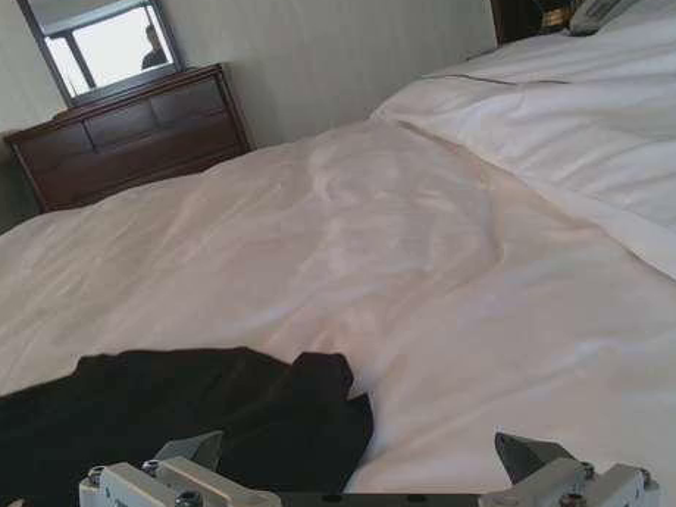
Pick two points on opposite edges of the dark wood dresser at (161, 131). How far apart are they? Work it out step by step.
Actual size ≈ 116.0 cm
Edge pixels: (27, 177), (236, 106)
Size in the image = √((236 − 27)² + (177 − 106)²) = 221 px
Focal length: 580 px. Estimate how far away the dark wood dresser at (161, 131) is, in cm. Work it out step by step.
Distance from the camera = focal length × actual size ÷ size in the image = 580 × 116.0 ÷ 221 = 304.4 cm
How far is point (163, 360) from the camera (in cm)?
56.3
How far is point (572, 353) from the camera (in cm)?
37.8
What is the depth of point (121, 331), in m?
0.66
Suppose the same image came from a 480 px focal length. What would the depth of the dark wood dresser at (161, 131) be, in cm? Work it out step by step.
Distance from the camera = focal length × actual size ÷ size in the image = 480 × 116.0 ÷ 221 = 251.9 cm
